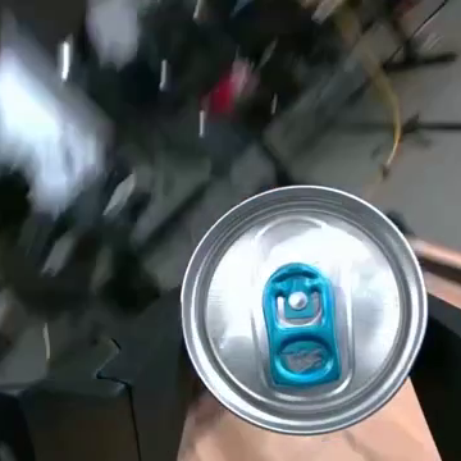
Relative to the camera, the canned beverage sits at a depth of 8.5 cm.
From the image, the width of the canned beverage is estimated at 5.0 cm.
